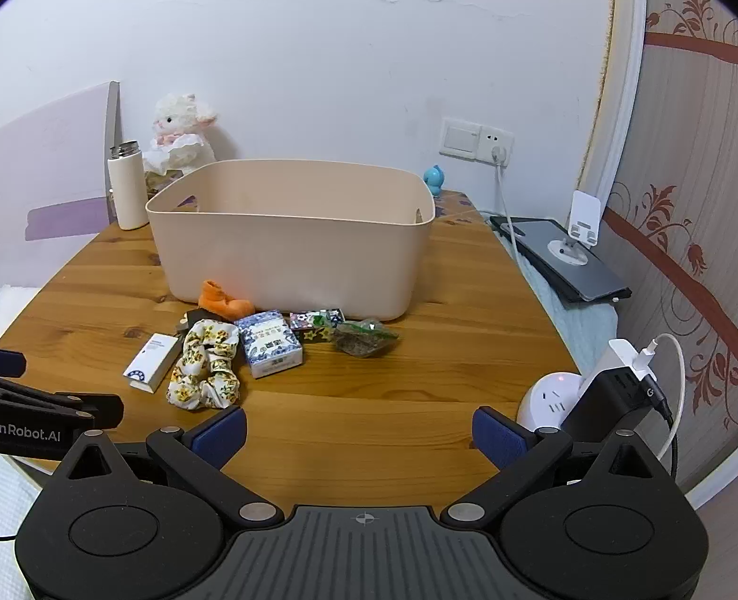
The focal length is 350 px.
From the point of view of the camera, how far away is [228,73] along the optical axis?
2.031 feet

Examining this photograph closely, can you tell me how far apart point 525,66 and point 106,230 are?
944 mm

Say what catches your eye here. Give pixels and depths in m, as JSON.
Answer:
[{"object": "green packet", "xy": [364, 338], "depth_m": 0.301}, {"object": "phone stand", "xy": [566, 256], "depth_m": 0.670}, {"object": "white card box", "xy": [151, 356], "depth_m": 0.277}, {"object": "small dark patterned box", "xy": [317, 322], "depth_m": 0.326}, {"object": "white thermos", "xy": [126, 187], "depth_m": 0.473}, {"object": "beige plastic bin", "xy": [291, 246], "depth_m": 0.302}]

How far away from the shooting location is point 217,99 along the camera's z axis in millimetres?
653

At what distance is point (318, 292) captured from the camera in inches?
13.19

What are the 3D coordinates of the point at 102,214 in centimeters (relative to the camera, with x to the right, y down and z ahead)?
(-64.6, -22.4, 66.5)

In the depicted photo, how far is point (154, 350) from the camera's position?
283 millimetres

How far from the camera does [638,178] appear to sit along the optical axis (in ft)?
2.037

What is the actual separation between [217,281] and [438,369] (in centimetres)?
23.4

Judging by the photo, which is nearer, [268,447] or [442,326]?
[268,447]

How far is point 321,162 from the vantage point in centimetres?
45.3

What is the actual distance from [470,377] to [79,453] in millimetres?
313

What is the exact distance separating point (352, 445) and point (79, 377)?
0.279 m

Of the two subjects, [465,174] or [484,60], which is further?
[465,174]

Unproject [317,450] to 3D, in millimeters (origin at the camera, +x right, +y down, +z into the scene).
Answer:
(-38, 111, 243)

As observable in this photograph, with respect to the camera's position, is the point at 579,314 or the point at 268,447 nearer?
the point at 268,447

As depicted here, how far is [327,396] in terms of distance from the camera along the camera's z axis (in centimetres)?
28.6

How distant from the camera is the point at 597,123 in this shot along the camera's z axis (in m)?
0.680
